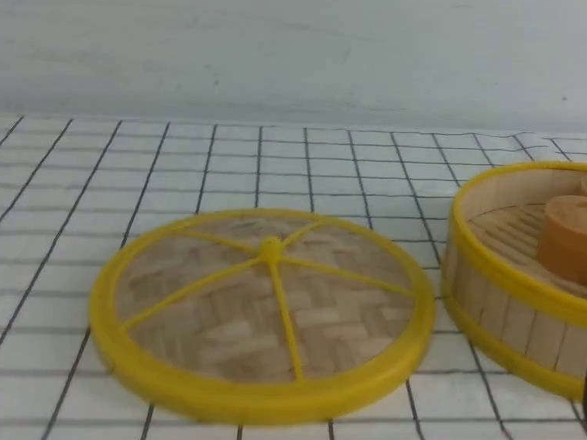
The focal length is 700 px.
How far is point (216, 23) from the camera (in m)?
0.756
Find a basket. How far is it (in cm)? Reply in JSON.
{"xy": [516, 314], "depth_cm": 42.7}
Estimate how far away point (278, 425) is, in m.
0.380
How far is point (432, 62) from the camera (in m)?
0.801
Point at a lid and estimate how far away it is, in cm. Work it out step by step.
Pixel: (262, 314)
Opposite edges: (90, 317), (434, 317)
Apparent size = 434 − 90 = 344 px
Physical size ≈ 21.4 cm
Distance = focal length × physical size / apparent size = 700 × 21.4 / 344 = 43.5 cm
